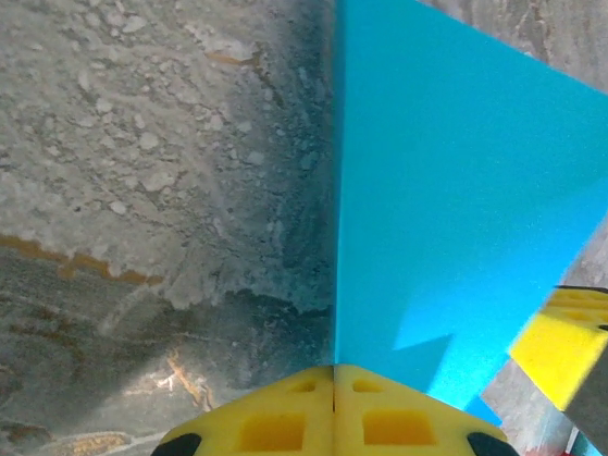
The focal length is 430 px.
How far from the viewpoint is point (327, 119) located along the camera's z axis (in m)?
0.109

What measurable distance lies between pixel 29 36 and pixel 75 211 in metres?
0.028

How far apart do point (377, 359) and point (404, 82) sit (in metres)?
0.071

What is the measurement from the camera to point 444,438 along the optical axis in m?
0.060

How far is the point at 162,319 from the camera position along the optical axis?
3.63 inches

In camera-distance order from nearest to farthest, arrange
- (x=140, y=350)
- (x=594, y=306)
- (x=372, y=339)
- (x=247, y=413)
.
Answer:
(x=247, y=413), (x=140, y=350), (x=372, y=339), (x=594, y=306)

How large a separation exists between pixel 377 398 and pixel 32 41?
79 mm

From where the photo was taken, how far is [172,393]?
3.88 inches

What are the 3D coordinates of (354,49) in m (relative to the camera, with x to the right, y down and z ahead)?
(0.011, -0.040, 0.095)

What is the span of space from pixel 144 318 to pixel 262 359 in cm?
3.7

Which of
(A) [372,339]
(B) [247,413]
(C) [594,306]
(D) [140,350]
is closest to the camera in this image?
(B) [247,413]

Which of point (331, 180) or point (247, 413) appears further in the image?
point (331, 180)

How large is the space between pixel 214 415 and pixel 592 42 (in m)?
0.259

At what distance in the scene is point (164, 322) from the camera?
3.65 inches

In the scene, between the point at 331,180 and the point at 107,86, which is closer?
the point at 107,86

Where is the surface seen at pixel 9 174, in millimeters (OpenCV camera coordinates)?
(-46, -8, 68)

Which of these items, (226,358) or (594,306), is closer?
(226,358)

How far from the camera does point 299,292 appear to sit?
0.118 m

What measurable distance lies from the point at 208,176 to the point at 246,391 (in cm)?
5.9

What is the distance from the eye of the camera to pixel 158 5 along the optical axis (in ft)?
0.249

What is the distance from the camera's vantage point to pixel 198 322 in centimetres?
9.8

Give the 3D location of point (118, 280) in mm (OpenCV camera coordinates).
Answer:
(-36, 10, 84)

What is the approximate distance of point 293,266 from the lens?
0.372ft
